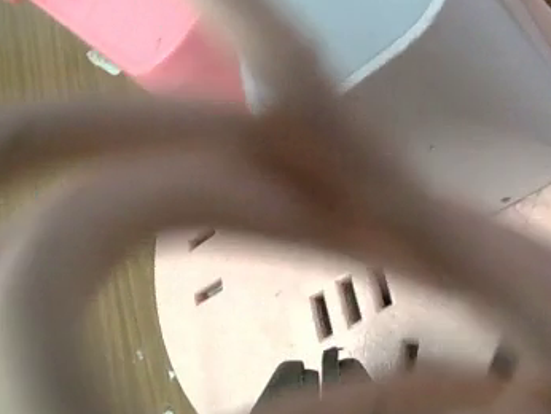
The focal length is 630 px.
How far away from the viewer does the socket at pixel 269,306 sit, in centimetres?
11.4
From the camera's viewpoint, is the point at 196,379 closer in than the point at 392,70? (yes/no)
no
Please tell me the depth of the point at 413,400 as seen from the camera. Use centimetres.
8.7
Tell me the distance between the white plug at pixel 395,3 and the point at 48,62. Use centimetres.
26.4
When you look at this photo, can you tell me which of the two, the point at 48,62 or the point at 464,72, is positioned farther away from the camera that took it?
point at 48,62
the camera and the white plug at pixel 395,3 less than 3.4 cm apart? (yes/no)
no
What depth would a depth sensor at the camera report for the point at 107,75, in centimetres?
25.3
